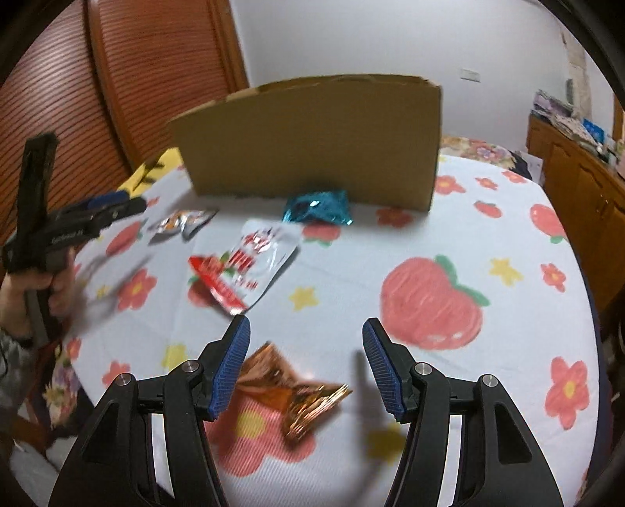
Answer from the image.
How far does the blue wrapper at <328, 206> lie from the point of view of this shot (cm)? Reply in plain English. Seen from the camera, the blue wrapper at <328, 206> lies at a depth of 21.7 cm.
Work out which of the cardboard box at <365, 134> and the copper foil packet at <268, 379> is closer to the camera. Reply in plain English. In the depth comparison of the cardboard box at <365, 134> and the copper foil packet at <268, 379>, the closer one is the copper foil packet.
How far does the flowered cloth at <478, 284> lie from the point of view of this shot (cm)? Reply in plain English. The depth of the flowered cloth at <478, 284> is 14.5 cm.
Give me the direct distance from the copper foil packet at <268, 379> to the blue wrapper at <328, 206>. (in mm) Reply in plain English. Going straight from the copper foil packet at <268, 379> to the blue wrapper at <328, 206> covers 156 mm.
